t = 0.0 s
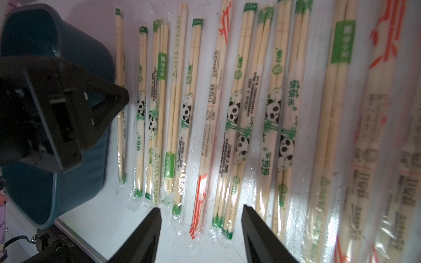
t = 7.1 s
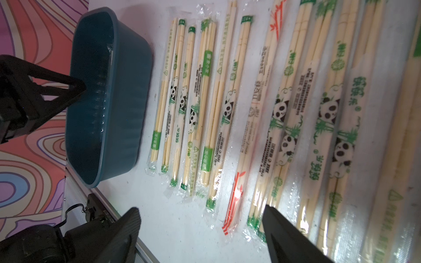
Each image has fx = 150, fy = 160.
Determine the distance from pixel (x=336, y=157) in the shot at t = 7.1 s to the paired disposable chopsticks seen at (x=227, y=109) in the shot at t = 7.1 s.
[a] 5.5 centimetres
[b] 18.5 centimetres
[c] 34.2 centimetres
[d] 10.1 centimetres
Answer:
d
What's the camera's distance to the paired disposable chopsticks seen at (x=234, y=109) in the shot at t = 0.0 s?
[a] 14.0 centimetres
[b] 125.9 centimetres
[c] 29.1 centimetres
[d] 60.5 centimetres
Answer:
a
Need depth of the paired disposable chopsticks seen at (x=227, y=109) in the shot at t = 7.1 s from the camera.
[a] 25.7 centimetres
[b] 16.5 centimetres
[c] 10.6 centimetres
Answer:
b
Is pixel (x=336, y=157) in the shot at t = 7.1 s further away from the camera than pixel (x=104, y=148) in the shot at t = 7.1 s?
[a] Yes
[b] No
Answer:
b
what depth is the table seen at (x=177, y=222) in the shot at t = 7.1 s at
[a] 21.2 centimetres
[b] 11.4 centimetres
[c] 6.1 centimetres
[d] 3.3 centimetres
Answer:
a
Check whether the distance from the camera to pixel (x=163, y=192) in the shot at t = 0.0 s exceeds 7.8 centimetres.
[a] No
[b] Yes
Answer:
b
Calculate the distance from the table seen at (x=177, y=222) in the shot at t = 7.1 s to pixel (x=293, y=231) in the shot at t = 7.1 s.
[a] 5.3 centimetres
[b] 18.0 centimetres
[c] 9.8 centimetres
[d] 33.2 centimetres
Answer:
b
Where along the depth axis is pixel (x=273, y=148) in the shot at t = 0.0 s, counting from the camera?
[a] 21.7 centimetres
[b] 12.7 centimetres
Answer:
b
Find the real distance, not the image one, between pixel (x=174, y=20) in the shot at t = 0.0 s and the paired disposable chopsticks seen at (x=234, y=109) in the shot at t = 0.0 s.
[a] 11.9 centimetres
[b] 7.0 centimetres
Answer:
a
